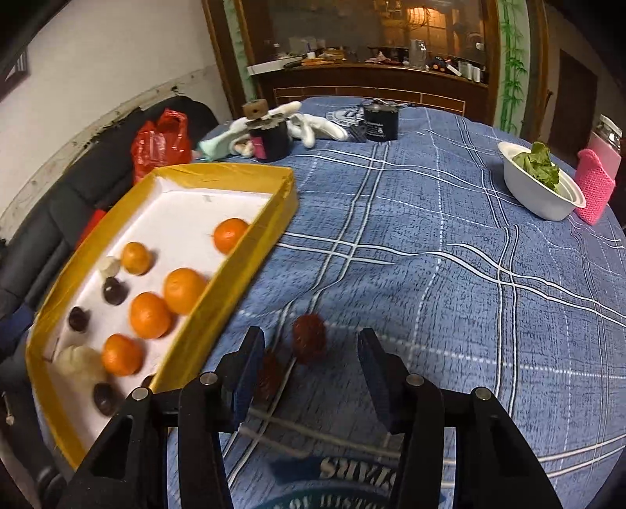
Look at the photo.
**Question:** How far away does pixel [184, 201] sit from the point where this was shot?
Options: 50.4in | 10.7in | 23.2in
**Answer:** 10.7in

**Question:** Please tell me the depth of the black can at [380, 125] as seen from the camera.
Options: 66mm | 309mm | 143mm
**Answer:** 309mm

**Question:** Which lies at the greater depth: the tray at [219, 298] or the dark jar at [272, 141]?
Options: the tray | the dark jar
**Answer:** the dark jar

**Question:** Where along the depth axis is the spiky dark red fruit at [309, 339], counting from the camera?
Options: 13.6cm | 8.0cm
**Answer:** 13.6cm

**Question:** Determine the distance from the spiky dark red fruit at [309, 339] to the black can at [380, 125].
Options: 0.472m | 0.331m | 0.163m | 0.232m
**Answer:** 0.331m

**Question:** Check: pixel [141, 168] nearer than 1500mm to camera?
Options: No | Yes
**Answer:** Yes

